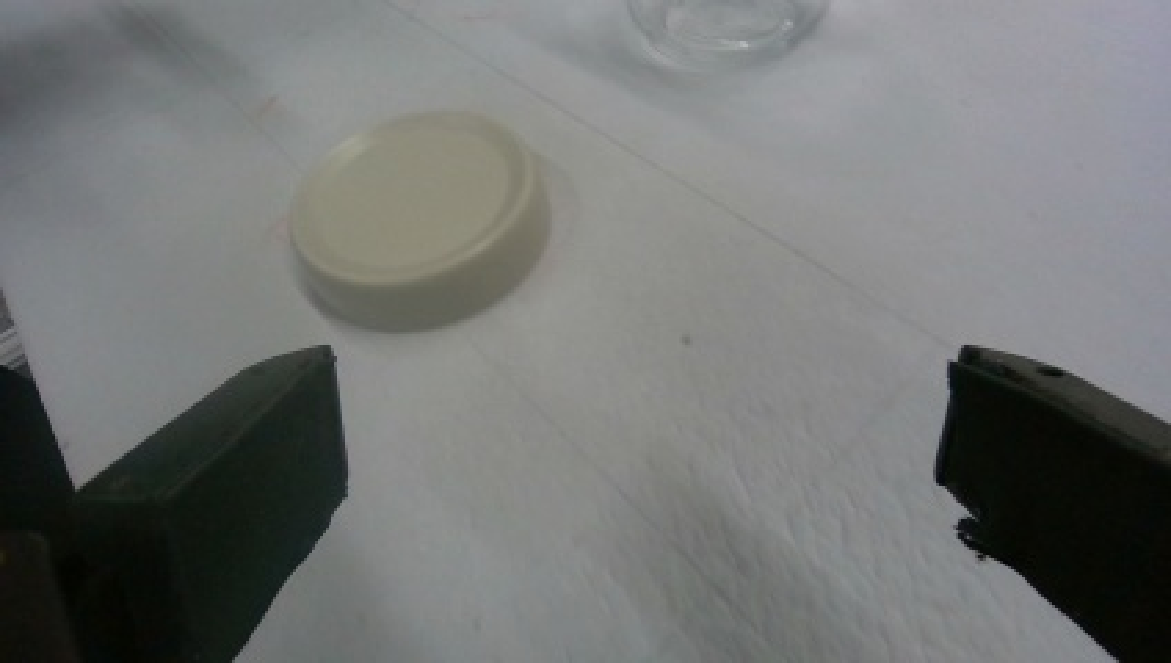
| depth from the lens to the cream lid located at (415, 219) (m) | 0.19 |
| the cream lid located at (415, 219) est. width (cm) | 8 |
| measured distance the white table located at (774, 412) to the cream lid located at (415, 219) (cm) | 12 |
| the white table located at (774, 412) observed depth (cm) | 16 |
